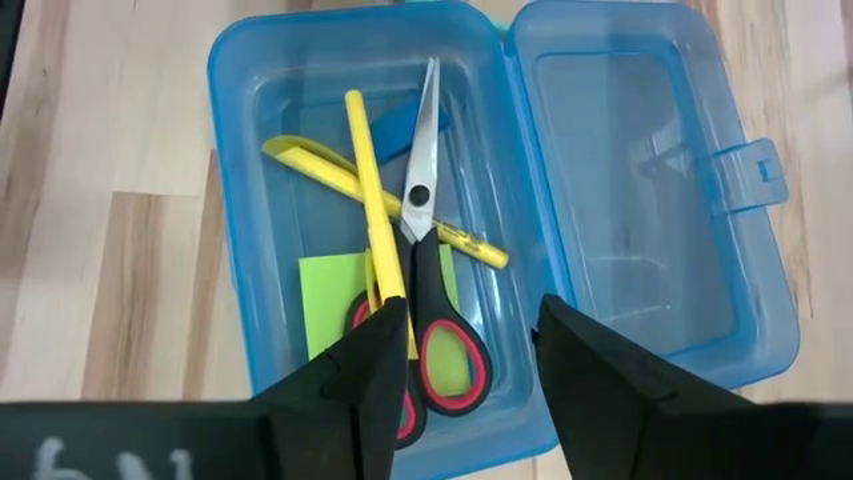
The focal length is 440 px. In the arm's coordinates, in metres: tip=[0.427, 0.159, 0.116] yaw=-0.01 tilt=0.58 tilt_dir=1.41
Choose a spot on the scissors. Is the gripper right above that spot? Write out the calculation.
Scissors: pixel (424, 268)
Going straight down, the gripper lands at: (432, 326)
Gap right in the image ≈ -0.004 m
Gap up in the image ≈ 0.026 m
Image right, in the arm's axes = (cos(yaw), sin(yaw)) = (cos(-0.01), sin(-0.01)) = (1.000, -0.010)
Image up, in the arm's axes = (-sin(yaw), cos(yaw)) = (0.010, 1.000)
Move = gap right * image right + gap up * image up = -0.004 * (1.000, -0.010) + 0.026 * (0.010, 1.000) = (-0.004, 0.026) m
Target = tip + move = (0.427, 0.159) + (-0.004, 0.026) = (0.423, 0.185) m
Distance to move = sqrt((-0.004)^2 + 0.026^2) = 0.026 m
Lined up (within 0.02 m)? 0.026 >= 0.02, so no
